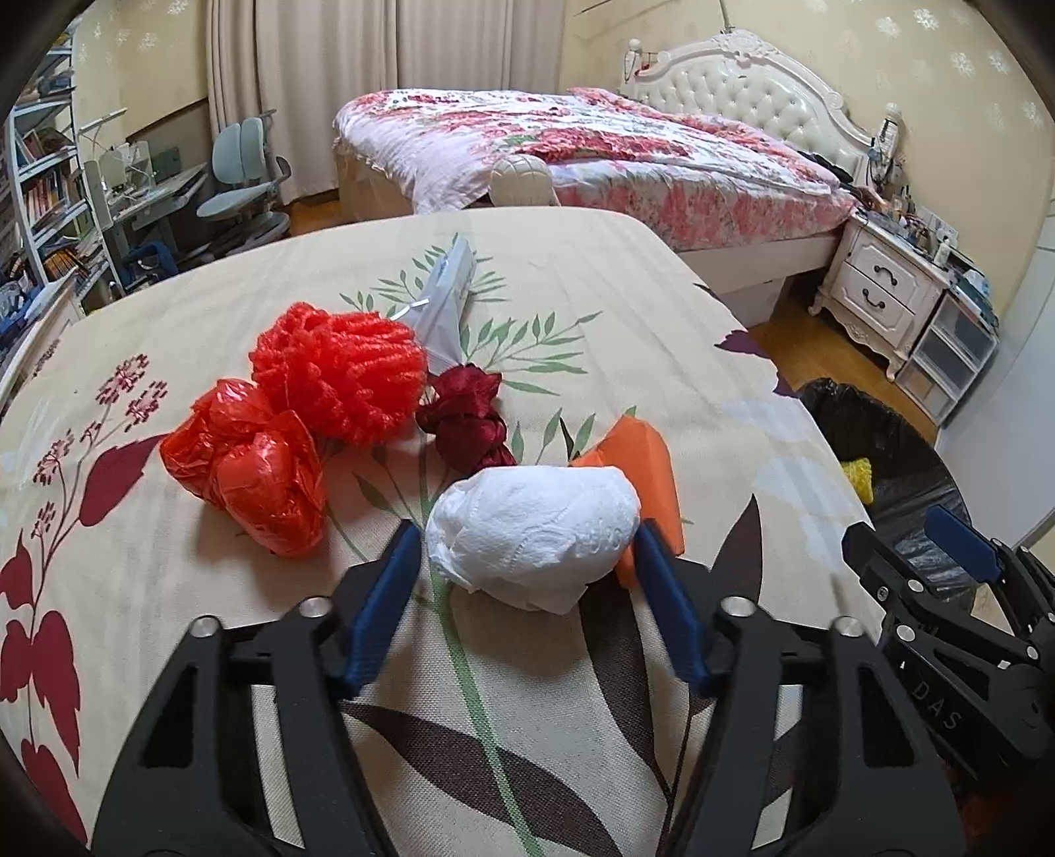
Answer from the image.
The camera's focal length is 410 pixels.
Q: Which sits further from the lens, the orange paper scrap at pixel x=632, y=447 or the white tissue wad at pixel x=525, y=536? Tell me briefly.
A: Looks like the orange paper scrap.
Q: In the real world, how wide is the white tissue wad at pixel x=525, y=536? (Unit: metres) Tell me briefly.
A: 0.054 m
